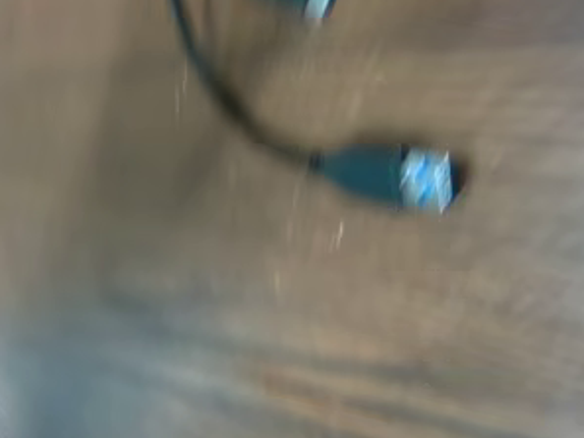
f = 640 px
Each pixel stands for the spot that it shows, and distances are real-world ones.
**Question:** distance between pixel (18, 417) and pixel (197, 419)?
**Answer:** ~23.4 cm

**Question:** How far back from the lens is pixel (366, 95)?
**Answer:** ~17.7 cm

**Question:** Find the real distance, not the image one, between pixel (254, 268) and pixel (366, 95).
**Answer:** ~7.3 cm

**Question:** Give me the range from the camera to pixel (197, 419).
**Answer:** ~25.1 cm

**Question:** What's the straight distance from pixel (396, 195) over to pixel (113, 409)?
**Answer:** ~20.6 cm

**Question:** I need to know which is nearer the camera, pixel (18, 417) or pixel (396, 195).
**Answer:** pixel (396, 195)

**Question:** I want to know how far pixel (115, 376) is from the camera.
**Answer:** ~30.4 cm

